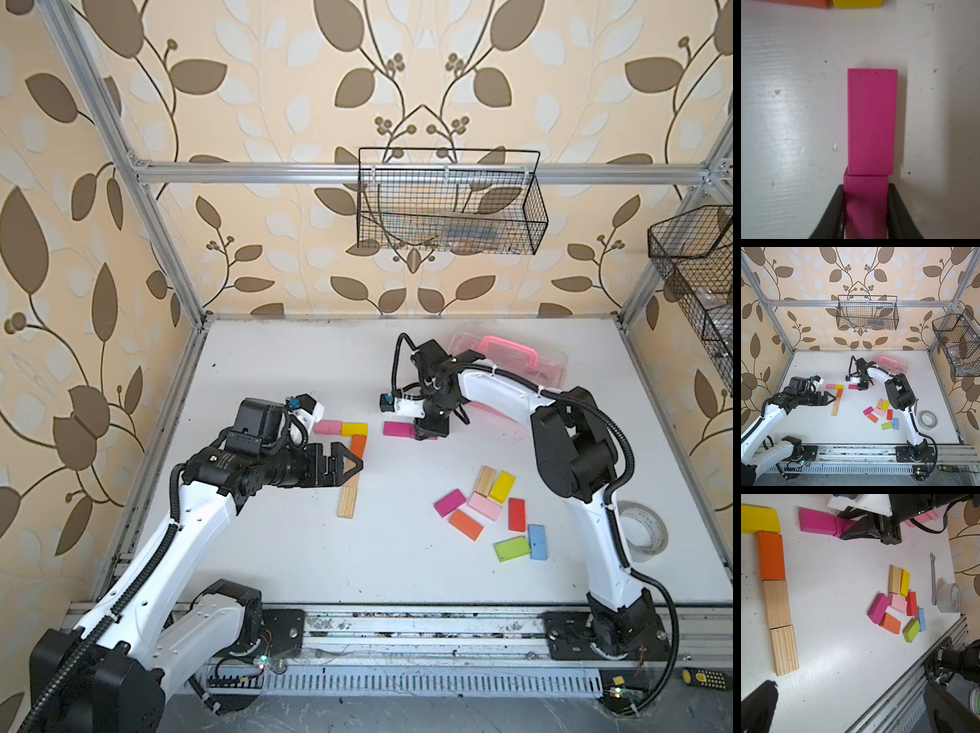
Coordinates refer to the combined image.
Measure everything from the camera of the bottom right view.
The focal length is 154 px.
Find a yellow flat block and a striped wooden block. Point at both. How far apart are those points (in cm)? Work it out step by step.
Yellow flat block: pixel (752, 519), depth ≈ 19.5 cm
Striped wooden block: pixel (784, 651), depth ≈ 20.9 cm
Gap across the image ≈ 16.5 cm
Depth gap = 20.9 - 19.5 = 1.4 cm
Distance = √(gap across the image² + depth gap²) = √(16.5² + 1.4²) = 16.6 cm
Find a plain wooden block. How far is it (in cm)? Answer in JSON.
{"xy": [776, 603], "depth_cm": 20.6}
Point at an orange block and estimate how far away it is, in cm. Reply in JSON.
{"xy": [771, 557], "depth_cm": 20.5}
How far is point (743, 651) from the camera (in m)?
0.192
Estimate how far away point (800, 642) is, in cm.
23.6
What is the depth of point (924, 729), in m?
0.419
